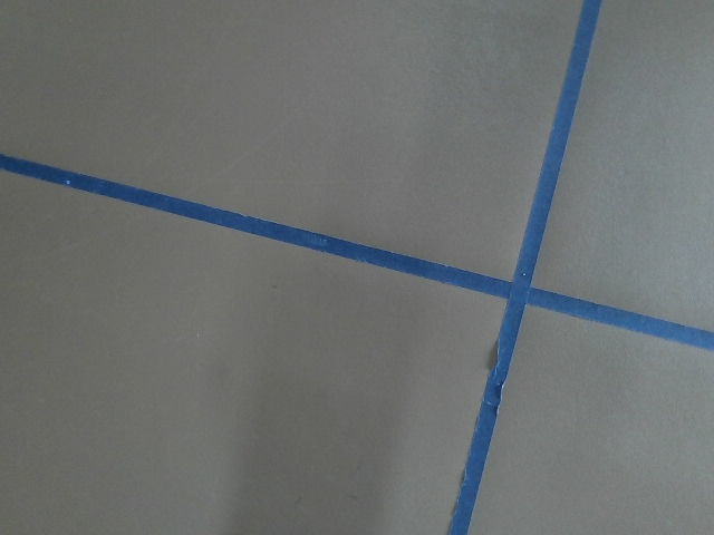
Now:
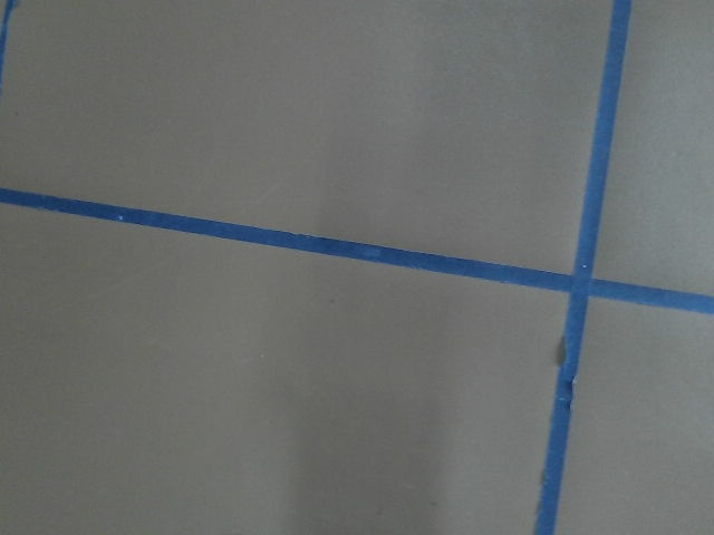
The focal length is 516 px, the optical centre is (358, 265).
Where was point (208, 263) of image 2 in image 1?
[153, 237]
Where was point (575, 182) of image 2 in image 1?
[523, 191]
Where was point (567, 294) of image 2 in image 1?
[504, 300]
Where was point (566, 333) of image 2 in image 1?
[500, 339]
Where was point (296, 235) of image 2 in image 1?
[244, 217]
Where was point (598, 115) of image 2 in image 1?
[552, 127]
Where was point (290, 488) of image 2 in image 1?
[215, 469]
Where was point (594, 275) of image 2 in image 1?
[532, 284]
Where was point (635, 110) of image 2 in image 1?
[588, 127]
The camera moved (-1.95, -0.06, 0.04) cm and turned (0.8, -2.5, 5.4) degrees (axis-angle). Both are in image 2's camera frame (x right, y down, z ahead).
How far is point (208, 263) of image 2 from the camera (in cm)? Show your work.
Match in image 1: (153, 237)
Lens distortion: small
Without the rotation = (153, 237) rotated by (-0.8, 2.5, -5.4) degrees = (177, 263)
Shift in x = 177 - 208 = -31 px
Pixels from centre = 177 - 358 = -181 px
Depth = (focal length * move right - pixels from centre * move ahead) / shift = (516 * (-1.95) - (-181) * 0.04) / (-31) = (-1006.2 - (-7.24)) / (-31) = -998.96 / (-31) = 32.2 cm
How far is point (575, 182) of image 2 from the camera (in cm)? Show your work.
Match in image 1: (523, 191)
Lens distortion: small
Without the rotation = (523, 191) rotated by (-0.8, 2.5, -5.4) degrees = (540, 181)
Shift in x = 540 - 575 = -35 px
Pixels from centre = 540 - 358 = 182 px
Depth = (focal length * move right - pixels from centre * move ahead) / shift = (516 * (-1.95) - 182 * 0.04) / (-35) = (-1006.2 - 7.28) / (-35) = -1013.48 / (-35) = 29.0 cm
